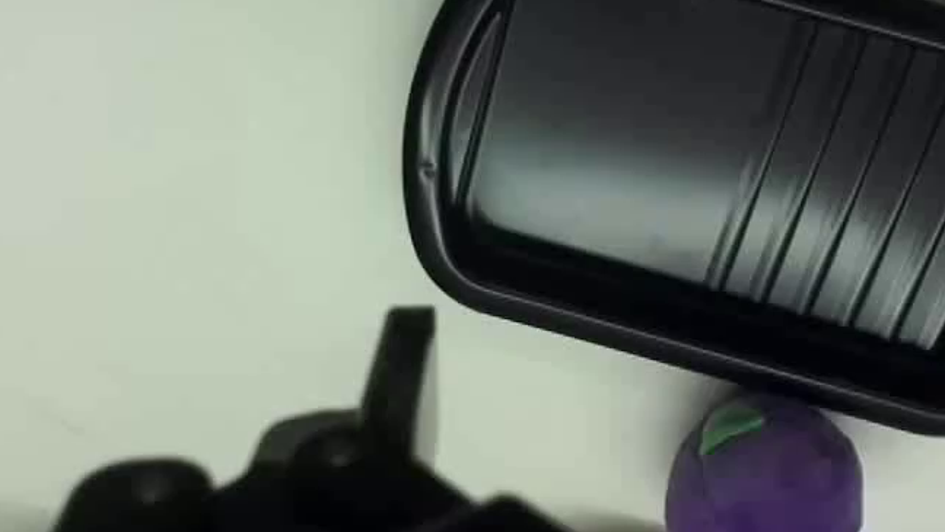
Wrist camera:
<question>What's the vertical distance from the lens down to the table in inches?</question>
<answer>15.4</answer>
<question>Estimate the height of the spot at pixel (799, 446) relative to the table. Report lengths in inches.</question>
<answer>2.0</answer>
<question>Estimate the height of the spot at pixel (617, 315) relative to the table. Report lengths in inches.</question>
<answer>0.8</answer>
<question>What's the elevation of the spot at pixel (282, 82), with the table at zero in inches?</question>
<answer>0.0</answer>
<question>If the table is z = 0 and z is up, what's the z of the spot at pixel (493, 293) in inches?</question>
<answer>1.0</answer>
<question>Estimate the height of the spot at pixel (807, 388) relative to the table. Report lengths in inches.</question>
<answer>1.1</answer>
